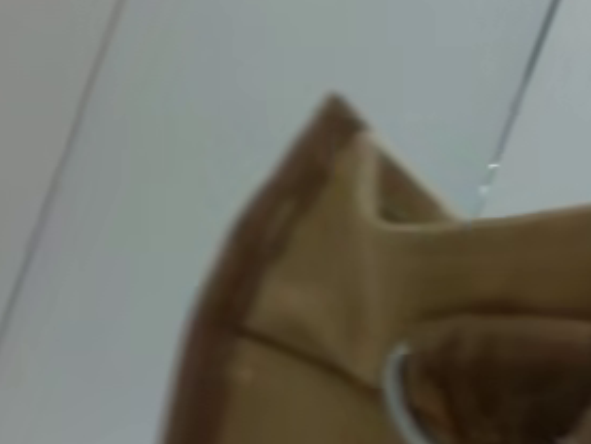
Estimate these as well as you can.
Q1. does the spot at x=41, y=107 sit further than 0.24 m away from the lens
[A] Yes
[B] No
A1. [A]

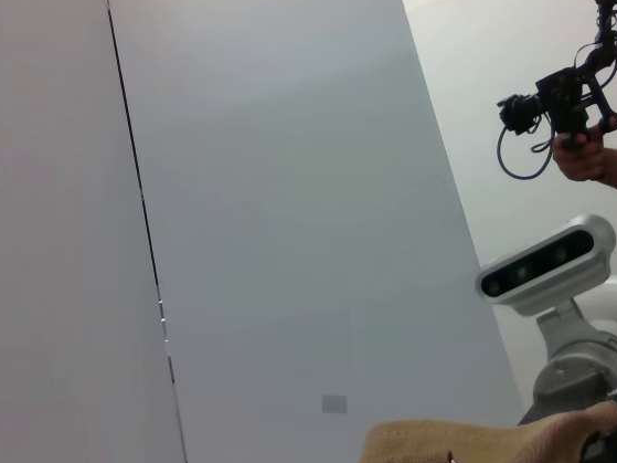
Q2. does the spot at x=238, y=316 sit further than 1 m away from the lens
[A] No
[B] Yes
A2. [A]

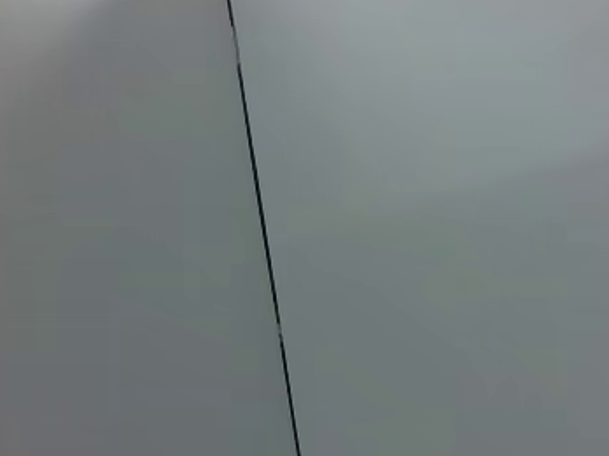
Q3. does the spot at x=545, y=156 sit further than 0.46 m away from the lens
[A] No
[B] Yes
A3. [B]

